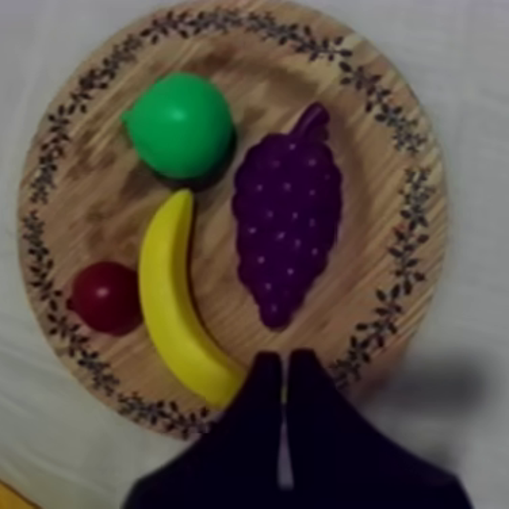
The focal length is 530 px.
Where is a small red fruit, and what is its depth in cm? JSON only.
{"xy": [104, 297], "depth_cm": 33.9}
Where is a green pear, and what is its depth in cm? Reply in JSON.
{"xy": [178, 126], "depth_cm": 31.0}
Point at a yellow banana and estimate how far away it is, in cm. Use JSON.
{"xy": [171, 302], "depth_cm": 33.3}
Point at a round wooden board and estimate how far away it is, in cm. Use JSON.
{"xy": [371, 123], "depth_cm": 33.6}
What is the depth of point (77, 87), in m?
0.383
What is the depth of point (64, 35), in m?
0.399
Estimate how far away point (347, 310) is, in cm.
34.0
